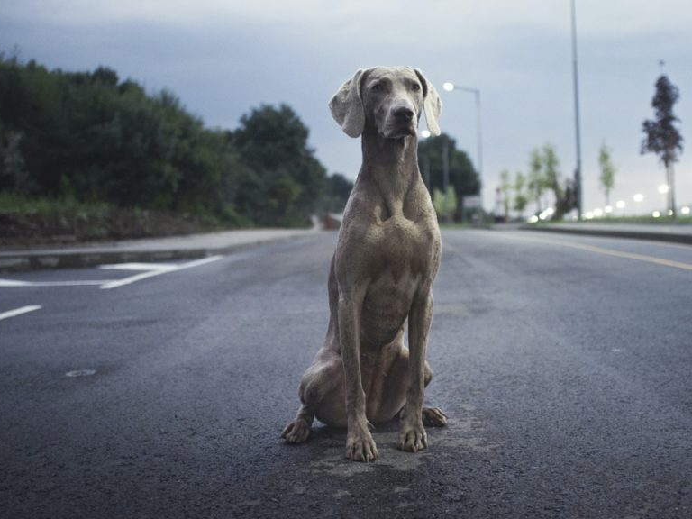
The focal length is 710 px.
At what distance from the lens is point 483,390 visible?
4164 millimetres

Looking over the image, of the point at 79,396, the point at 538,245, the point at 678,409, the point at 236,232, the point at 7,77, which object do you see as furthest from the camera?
the point at 236,232

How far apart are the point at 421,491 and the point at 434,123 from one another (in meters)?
1.59

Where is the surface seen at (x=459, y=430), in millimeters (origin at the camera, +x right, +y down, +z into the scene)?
(546, 824, 3400)

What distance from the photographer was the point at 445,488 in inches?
104

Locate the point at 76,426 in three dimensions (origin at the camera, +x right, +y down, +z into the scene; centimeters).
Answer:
(-136, 84, 368)

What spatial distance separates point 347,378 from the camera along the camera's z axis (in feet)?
10.3

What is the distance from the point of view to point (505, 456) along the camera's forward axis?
9.74 feet

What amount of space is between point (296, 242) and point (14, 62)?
12.4m

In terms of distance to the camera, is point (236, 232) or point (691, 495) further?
point (236, 232)

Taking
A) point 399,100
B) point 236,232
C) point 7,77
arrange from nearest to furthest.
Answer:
point 399,100 → point 7,77 → point 236,232

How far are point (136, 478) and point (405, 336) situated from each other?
3.52m

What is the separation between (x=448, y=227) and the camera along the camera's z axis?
200ft

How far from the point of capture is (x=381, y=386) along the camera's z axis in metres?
3.41

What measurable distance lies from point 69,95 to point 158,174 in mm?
6032

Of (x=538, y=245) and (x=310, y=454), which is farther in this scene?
(x=538, y=245)

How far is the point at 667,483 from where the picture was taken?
2.59 meters

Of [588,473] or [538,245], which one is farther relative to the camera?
[538,245]

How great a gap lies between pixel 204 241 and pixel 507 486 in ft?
67.2

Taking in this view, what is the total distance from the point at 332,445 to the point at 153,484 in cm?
80

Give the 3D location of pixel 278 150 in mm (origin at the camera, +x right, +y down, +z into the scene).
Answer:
(-5883, -9575, 63115)

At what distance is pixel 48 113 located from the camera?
27.9 metres

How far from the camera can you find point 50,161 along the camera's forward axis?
27.2 m
